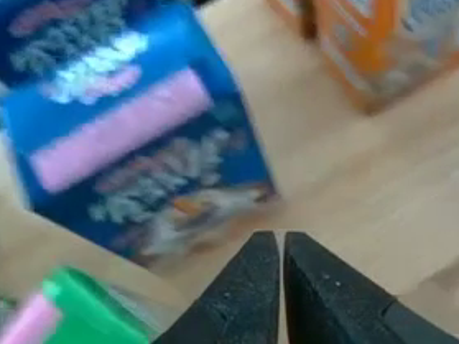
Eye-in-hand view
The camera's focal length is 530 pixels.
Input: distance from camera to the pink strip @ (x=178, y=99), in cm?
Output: 15.4 cm
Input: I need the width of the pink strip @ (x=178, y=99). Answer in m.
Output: 0.013 m
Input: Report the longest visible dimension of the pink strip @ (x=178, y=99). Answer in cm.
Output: 5.5 cm
